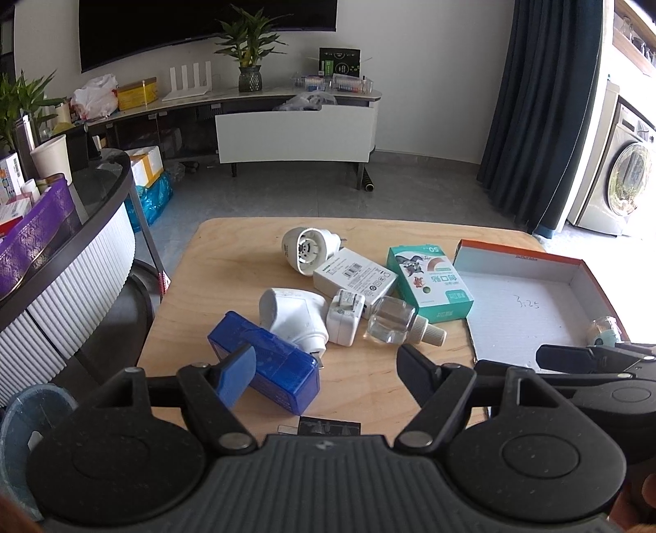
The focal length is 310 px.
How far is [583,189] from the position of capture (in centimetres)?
122.9

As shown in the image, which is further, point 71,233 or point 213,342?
point 71,233

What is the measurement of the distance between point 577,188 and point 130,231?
1764 millimetres

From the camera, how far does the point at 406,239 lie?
442mm

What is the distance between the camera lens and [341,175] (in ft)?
4.887

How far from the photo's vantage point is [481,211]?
1347 mm

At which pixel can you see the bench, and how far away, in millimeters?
(176, 312), 323 millimeters

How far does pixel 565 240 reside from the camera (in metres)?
1.258

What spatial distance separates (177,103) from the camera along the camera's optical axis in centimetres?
107.5

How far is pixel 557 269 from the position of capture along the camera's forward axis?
0.368 meters

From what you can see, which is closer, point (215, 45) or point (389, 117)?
point (215, 45)

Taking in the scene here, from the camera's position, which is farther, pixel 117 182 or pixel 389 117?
pixel 389 117

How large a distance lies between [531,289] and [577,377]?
323 mm

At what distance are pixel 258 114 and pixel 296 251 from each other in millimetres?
936

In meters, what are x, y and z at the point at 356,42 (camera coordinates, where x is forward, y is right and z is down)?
(1.167, 0.138, -1.178)

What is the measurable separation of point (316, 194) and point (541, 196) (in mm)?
1024

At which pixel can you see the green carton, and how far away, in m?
[431, 283], 0.325 m

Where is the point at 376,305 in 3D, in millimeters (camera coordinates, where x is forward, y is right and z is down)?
(311, 49, 24)

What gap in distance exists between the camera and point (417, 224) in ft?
1.556
